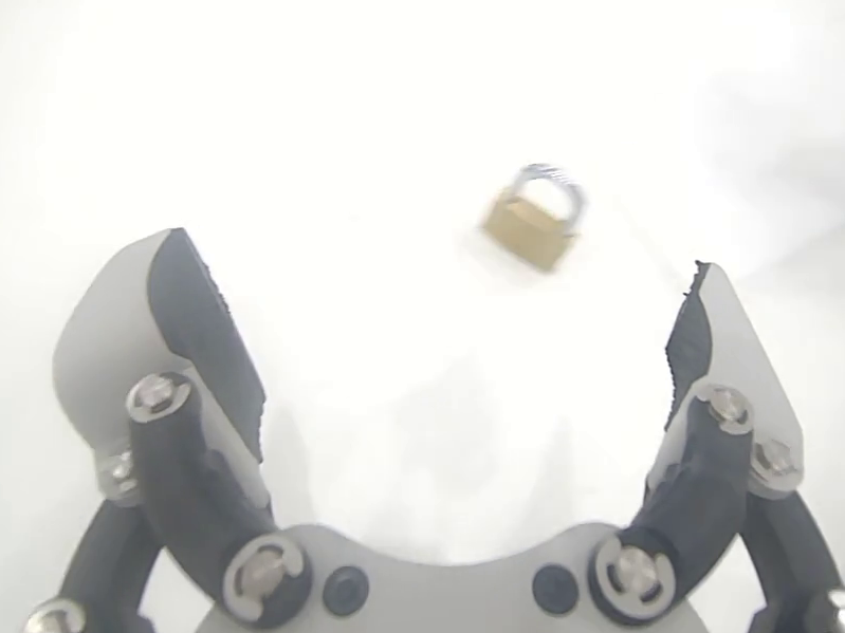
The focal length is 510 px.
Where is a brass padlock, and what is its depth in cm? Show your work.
Location: (530, 228)
Edge pixels: (502, 189), (574, 237)
Span in the image = sqrt((574 - 502)**2 + (237 - 189)**2) = 87 px
Actual span ~ 4.2 cm
Depth = focal length * actual span / span in the image = 510 * 4.2 / 87 = 24.6 cm
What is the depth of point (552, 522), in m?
0.208
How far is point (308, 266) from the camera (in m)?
0.242
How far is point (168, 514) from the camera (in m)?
0.066
